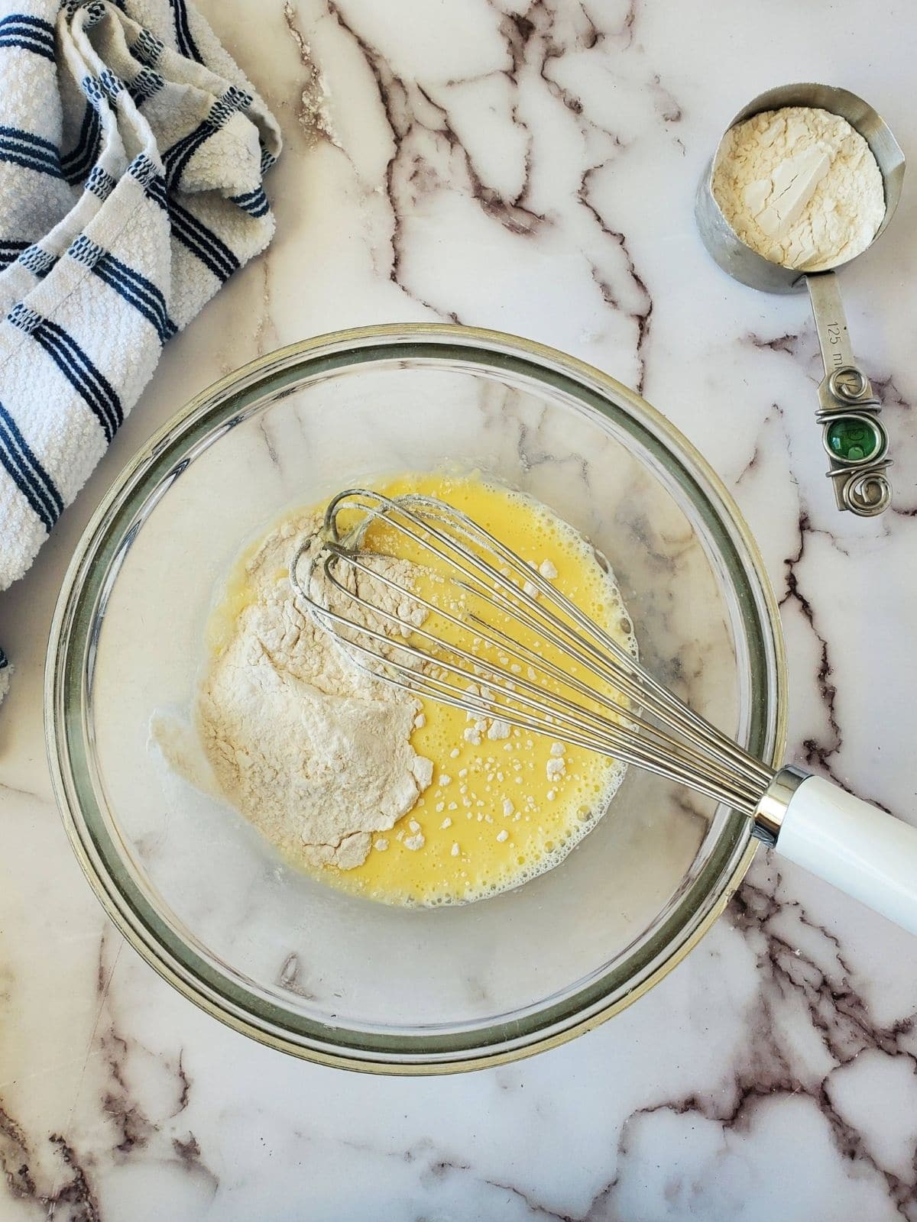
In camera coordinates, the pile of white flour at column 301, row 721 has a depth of 0.518 m.
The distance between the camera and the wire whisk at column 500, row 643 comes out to 0.514 m.
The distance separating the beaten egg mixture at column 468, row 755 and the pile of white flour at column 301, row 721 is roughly 0.063 m.
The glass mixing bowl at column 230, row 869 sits 0.537 m from the camera.
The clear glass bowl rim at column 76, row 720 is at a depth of 0.517 m.
